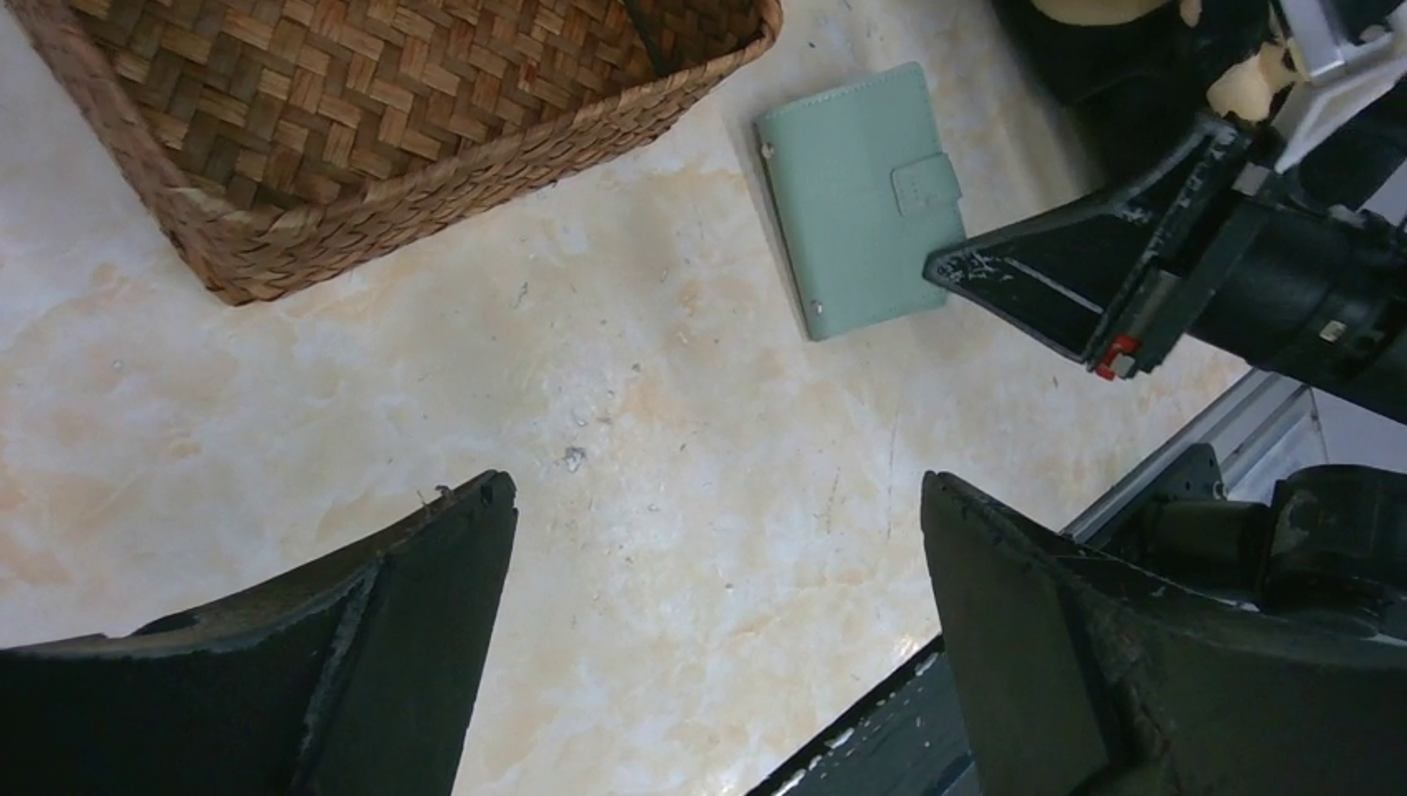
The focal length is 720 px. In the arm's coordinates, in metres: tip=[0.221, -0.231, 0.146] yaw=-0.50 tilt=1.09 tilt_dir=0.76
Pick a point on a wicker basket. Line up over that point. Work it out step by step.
Wicker basket: at (314, 125)
Going straight down, the gripper lands at: (529, 492)
Offset right in the image: about -0.079 m
Offset up in the image: about 0.117 m
Image right, in the arm's axes = (cos(yaw), sin(yaw)) = (cos(-0.50), sin(-0.50)) = (0.878, -0.479)
Image up, in the arm's axes = (-sin(yaw), cos(yaw)) = (0.479, 0.878)
Move = offset right * image right + offset up * image up = -0.079 * (0.878, -0.479) + 0.117 * (0.479, 0.878) = (-0.013, 0.141) m
Goal = tip + move = (0.221, -0.231) + (-0.013, 0.141) = (0.208, -0.090) m
Distance to move = sqrt((-0.013)^2 + 0.141^2) = 0.142 m
Lined up before moving (within 0.02 m)? 0.142 >= 0.02, so no
